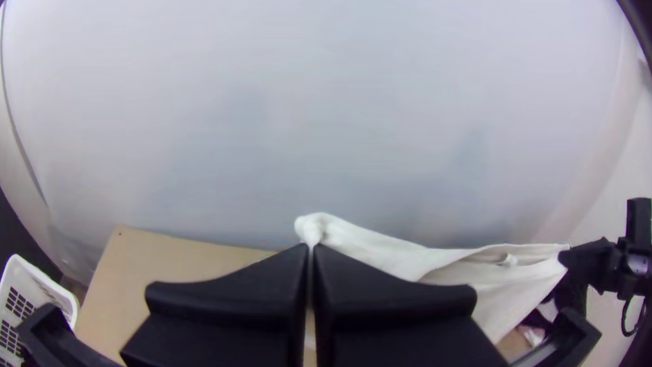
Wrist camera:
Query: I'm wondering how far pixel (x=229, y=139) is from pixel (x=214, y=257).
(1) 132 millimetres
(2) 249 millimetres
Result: (2) 249 millimetres
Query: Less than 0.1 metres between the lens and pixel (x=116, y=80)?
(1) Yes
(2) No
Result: (2) No
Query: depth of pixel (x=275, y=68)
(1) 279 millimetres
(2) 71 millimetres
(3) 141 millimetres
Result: (1) 279 millimetres
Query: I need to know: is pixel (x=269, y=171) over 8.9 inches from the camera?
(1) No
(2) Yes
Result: (2) Yes
